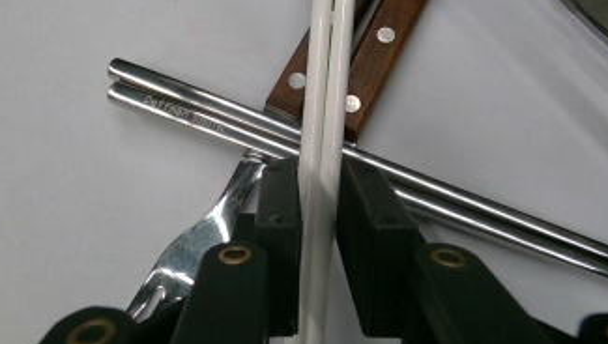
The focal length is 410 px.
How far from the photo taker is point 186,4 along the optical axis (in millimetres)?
148

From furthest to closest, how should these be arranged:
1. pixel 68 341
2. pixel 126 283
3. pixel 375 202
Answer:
pixel 126 283 → pixel 375 202 → pixel 68 341

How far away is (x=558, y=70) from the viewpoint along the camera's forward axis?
0.468ft

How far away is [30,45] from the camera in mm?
143

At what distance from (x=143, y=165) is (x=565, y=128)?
0.453 ft

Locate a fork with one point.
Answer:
(199, 245)

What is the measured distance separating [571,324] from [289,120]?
0.099 m

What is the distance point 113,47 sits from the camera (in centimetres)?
14.3

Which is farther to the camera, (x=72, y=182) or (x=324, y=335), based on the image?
(x=72, y=182)

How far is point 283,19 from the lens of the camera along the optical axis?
0.147 meters

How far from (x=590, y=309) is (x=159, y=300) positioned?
0.123m

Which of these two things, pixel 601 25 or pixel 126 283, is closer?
pixel 126 283

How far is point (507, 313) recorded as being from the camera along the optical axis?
56mm

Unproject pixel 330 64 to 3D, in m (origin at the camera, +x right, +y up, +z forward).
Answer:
(0.007, 0.028, 0.106)

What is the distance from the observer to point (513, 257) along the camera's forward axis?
12.5 centimetres

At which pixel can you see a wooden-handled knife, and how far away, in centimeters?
(386, 28), 13.4 centimeters

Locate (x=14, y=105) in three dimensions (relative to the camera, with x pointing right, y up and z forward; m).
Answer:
(-0.103, 0.023, 0.136)

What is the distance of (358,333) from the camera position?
0.377 ft

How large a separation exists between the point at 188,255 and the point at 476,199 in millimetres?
86
